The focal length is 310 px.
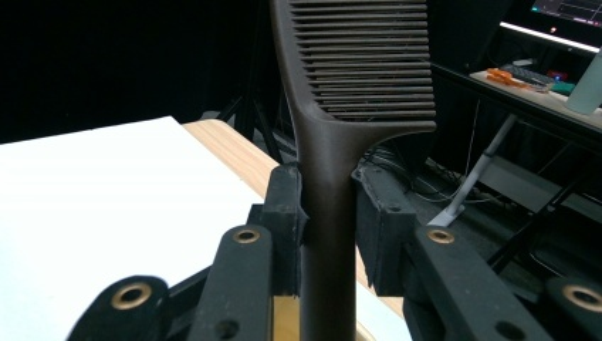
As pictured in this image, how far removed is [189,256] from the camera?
30.7 centimetres

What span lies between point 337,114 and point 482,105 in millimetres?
1630

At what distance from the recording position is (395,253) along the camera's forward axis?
7.6 centimetres

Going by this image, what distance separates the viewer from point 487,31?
46.13 inches

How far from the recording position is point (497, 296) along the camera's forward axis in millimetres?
53

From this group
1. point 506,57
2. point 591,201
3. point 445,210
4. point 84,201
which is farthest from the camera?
point 445,210

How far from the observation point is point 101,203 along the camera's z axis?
0.337m

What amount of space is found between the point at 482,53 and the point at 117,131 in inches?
50.49

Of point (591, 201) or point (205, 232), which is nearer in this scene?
point (205, 232)

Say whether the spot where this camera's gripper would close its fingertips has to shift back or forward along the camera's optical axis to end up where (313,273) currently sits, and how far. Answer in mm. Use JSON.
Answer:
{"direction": "back", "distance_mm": 18}

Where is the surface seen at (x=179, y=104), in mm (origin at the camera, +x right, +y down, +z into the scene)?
(-454, -246, 1156)

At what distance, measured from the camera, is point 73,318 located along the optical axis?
239 mm

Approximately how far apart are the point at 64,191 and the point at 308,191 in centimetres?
36.0

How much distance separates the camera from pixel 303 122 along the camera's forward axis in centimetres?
9.5

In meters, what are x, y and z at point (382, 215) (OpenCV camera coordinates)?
(0.020, 0.011, 0.073)

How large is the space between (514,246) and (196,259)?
0.961 metres

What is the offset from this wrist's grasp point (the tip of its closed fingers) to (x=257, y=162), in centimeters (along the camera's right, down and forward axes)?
(-7.7, -1.8, 38.3)

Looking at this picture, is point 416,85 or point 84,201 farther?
point 84,201

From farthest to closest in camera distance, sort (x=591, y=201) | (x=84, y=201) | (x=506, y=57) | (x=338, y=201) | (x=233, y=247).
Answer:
(x=506, y=57), (x=591, y=201), (x=84, y=201), (x=338, y=201), (x=233, y=247)

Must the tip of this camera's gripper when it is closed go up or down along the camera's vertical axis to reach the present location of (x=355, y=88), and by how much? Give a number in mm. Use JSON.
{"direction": "up", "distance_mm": 32}

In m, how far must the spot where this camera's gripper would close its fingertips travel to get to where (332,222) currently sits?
0.021

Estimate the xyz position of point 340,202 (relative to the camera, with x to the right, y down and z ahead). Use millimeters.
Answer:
(12, 10, 93)

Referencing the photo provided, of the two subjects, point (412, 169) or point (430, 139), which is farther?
point (412, 169)

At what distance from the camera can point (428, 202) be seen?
161.3 cm

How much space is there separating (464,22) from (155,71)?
1.183 m

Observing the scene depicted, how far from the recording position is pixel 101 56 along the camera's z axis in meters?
0.875

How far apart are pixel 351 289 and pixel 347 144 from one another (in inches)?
1.77
